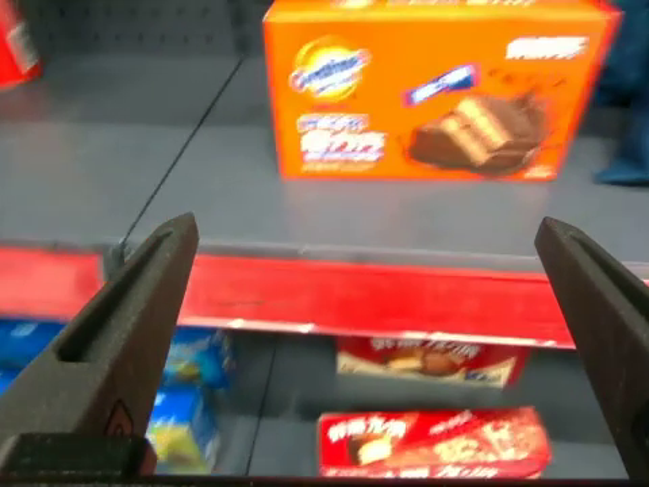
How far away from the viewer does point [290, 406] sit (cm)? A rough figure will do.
roughly 63 cm

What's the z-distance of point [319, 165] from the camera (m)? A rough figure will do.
roughly 0.29 m

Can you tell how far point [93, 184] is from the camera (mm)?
roughly 304 mm

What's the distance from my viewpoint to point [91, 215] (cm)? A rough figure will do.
roughly 28 cm

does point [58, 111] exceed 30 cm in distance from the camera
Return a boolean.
true

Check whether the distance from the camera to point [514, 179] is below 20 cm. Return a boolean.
false

